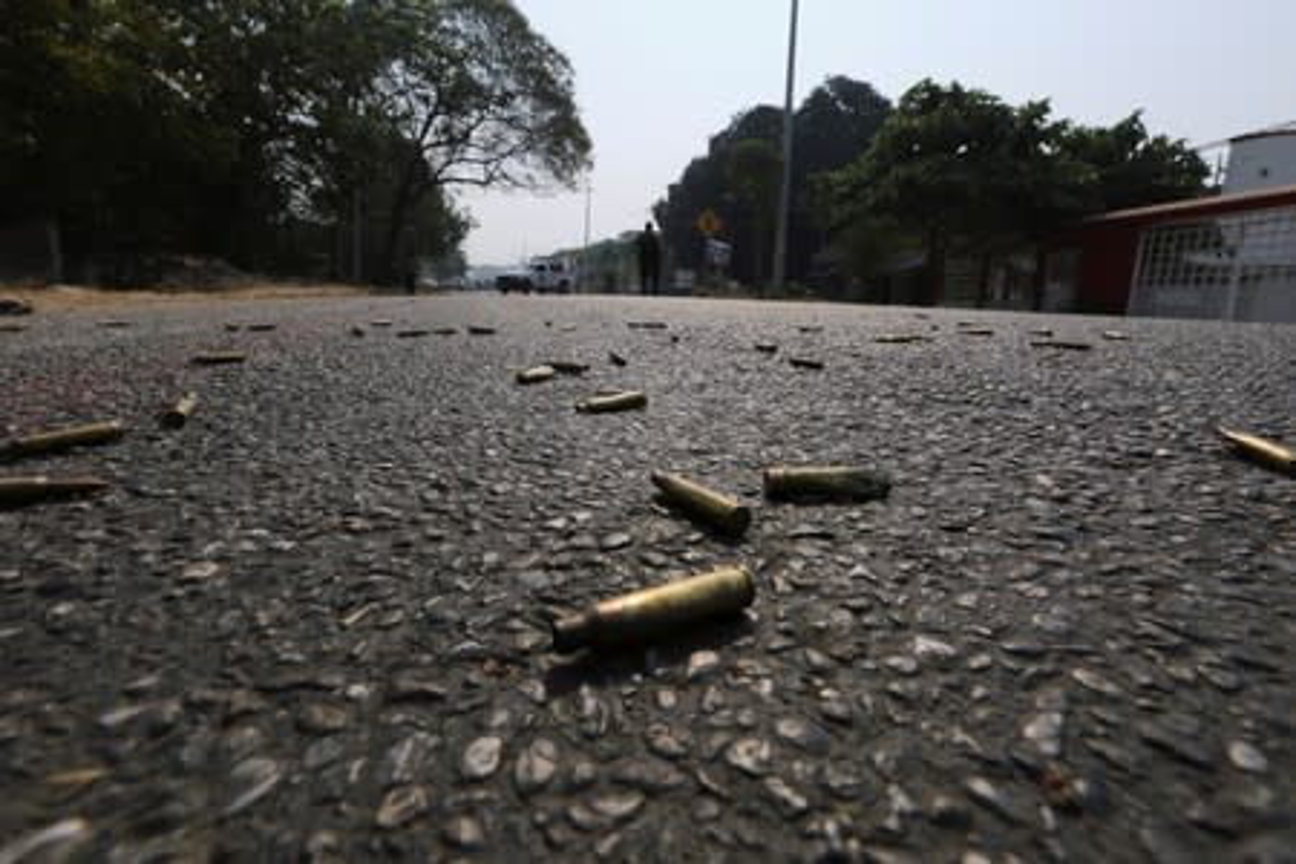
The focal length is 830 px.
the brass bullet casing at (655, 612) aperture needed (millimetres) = 10
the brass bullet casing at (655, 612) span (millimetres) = 42
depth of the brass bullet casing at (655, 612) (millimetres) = 167
